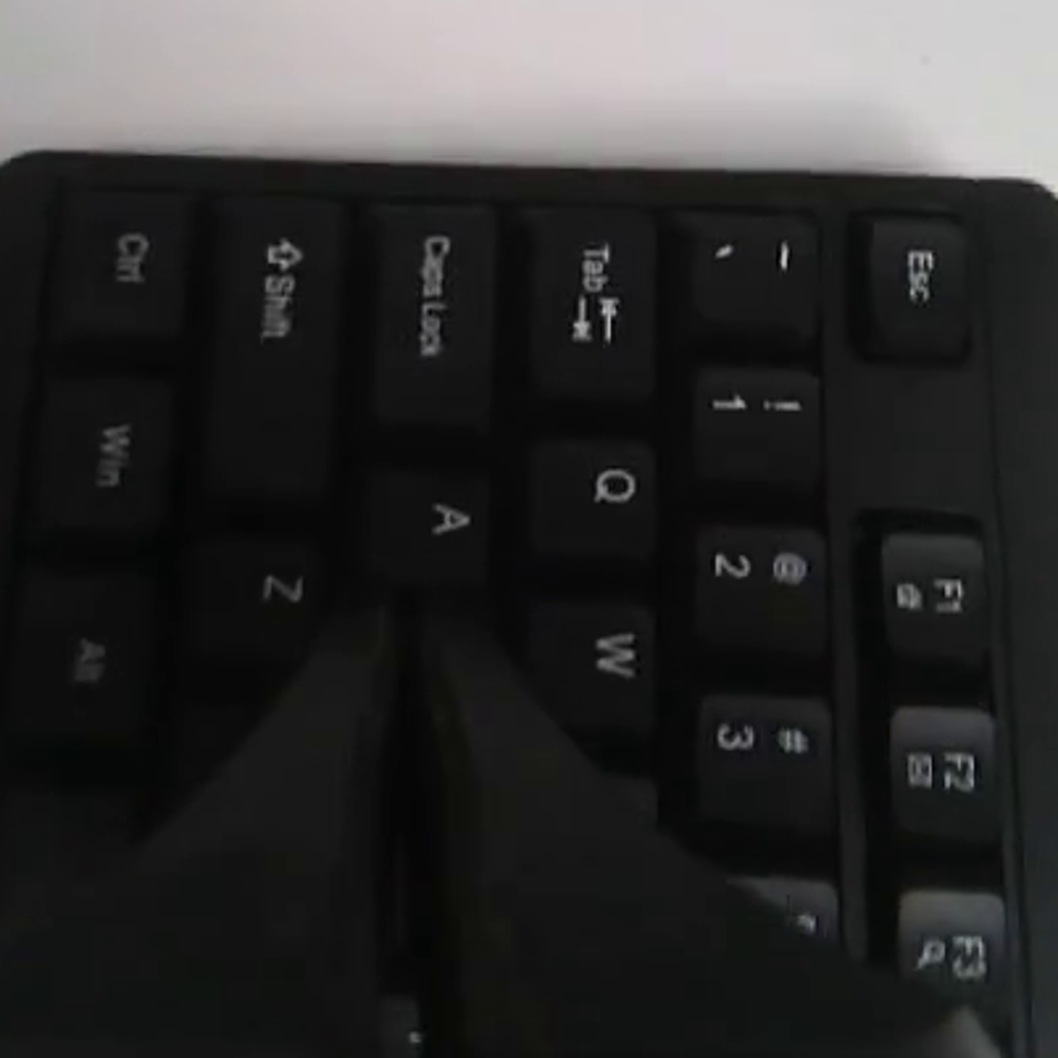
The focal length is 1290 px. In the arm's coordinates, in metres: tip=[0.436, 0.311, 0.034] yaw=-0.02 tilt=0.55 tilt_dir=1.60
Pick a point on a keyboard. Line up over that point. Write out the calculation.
Keyboard: pixel (732, 432)
Where the gripper would land: (401, 734)
Gap right in the image ≈ 0.037 m
Gap up in the image ≈ 0.036 m
Image right, in the arm's axes = (cos(yaw), sin(yaw)) = (cos(-0.02), sin(-0.02)) = (1.000, -0.020)
Image up, in the arm's axes = (-sin(yaw), cos(yaw)) = (0.020, 1.000)
Move = gap right * image right + gap up * image up = 0.037 * (1.000, -0.020) + 0.036 * (0.020, 1.000) = (0.038, 0.035) m
Goal = tip + move = (0.436, 0.311) + (0.038, 0.035) = (0.474, 0.346) m
Distance to move = sqrt(0.038^2 + 0.035^2) = 0.052 m
Already lined up (within 0.02 m)? 0.052 >= 0.02, so no
